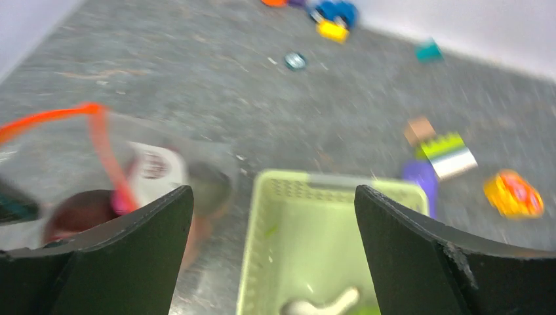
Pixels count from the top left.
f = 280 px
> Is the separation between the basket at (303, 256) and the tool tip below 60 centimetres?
yes
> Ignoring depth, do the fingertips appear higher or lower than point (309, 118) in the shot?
lower
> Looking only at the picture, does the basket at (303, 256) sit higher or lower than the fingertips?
lower
